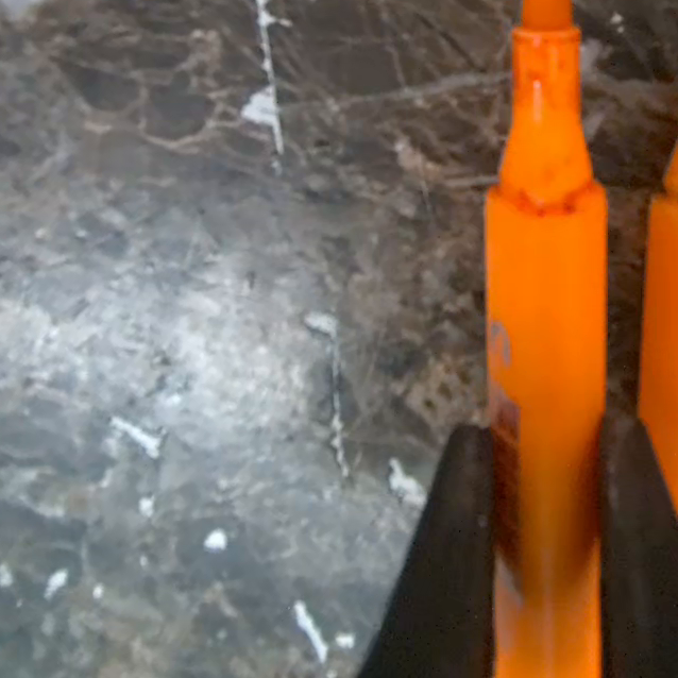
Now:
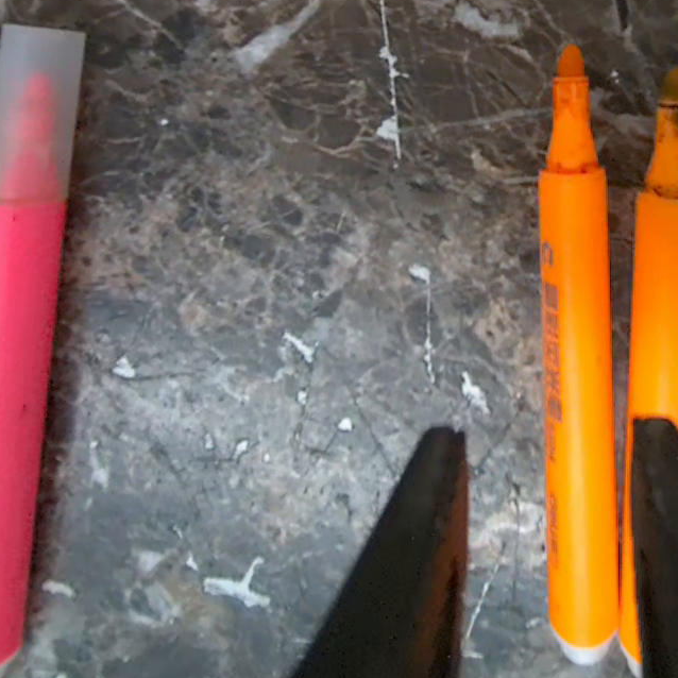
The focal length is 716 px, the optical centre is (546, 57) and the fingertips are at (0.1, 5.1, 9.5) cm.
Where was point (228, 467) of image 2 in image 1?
[38, 609]
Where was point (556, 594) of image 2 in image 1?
out of view
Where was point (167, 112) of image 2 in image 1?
out of view
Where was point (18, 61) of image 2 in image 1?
out of view
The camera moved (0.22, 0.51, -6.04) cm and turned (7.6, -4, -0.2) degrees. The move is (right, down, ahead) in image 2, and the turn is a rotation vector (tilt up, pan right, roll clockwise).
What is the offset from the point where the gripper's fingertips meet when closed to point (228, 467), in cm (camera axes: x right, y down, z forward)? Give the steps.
In image 1: (38, 609)
Lens distortion: small
With the camera's turn undone = (38, 609) rotated by (-7.6, 4, 0.2) degrees = (53, 743)
Parallax in y = 743 - 467 = 276 px
Pixels from centre = 743 - 57 = 686 px
Depth = (focal length · move down - pixels from centre · move ahead) / parallax = (716 · 0.51 - 686 · (-6.04)) / 276 = (365.16 - (-4143.44)) / 276 = 4508.6 / 276 = 16.3 cm
Right of the camera ≈ -7.3 cm
Down from the camera ≈ 8.7 cm
From the fingertips = (right, down, depth) - fingertips = (-7.3, 8.7, 16.3) - (0.1, 5.1, 9.5) = (-7.4, 3.6, 6.8) cm
Would the fingertips close on that exact spot? no
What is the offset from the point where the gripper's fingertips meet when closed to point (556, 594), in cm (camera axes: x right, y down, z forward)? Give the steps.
In image 1: out of view, so can't triangulate
Estimated depth ≈ 15.5 cm
Right of the camera ≈ 0.2 cm
Down from the camera ≈ 10.9 cm
From the fingertips = (right, down, depth) - fingertips = (0.2, 10.9, 15.5) - (0.1, 5.1, 9.5) = (0.1, 5.8, 6.0) cm
Would the fingertips close on that exact spot? no
